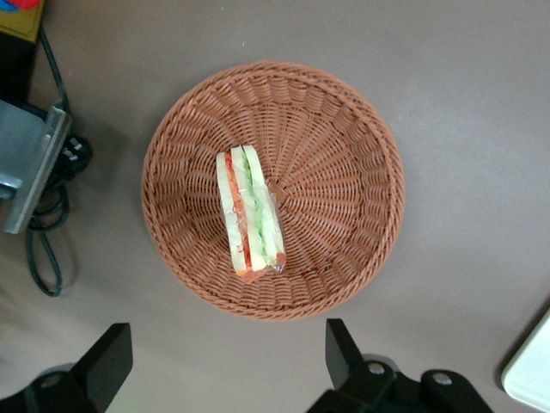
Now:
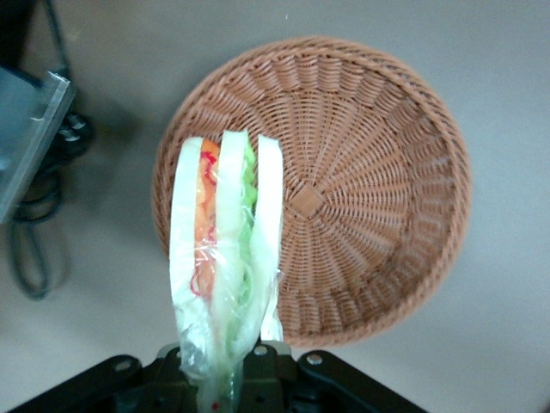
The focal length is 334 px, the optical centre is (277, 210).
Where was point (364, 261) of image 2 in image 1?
[326, 243]
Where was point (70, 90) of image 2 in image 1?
[70, 119]
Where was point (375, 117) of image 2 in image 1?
[323, 122]
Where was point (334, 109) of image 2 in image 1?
[288, 118]
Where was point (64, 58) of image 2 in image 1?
[63, 92]
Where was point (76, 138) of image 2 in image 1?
[77, 156]
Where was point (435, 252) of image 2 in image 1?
[380, 231]
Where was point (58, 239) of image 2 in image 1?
[68, 243]
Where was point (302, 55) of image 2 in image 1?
[254, 77]
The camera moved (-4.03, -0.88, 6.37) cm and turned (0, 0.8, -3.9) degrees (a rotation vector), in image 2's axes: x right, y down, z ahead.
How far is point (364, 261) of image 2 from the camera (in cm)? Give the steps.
In image 1: (326, 243)
Lens distortion: small
Corrected for the turn = (326, 243) rotated by (0, -0.8, 3.9) degrees = (319, 246)
Shift in x = 319 - 364 = -45 px
Pixels from centre = 319 - 277 = 42 px
Depth = (focal length * move right - pixels from centre * move ahead) / shift = (334 * (-4.03) - 42 * 6.37) / (-45) = (-1346.02 - 267.54) / (-45) = -1613.56 / (-45) = 35.9 cm
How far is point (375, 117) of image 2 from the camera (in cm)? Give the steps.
In image 1: (323, 122)
Lens distortion: small
Corrected for the turn = (323, 122) rotated by (0, -0.8, 3.9) degrees = (324, 125)
Shift in x = 324 - 375 = -51 px
Pixels from centre = 324 - 277 = 47 px
Depth = (focal length * move right - pixels from centre * move ahead) / shift = (334 * (-4.03) - 47 * 6.37) / (-51) = (-1346.02 - 299.39) / (-51) = -1645.41 / (-51) = 32.3 cm
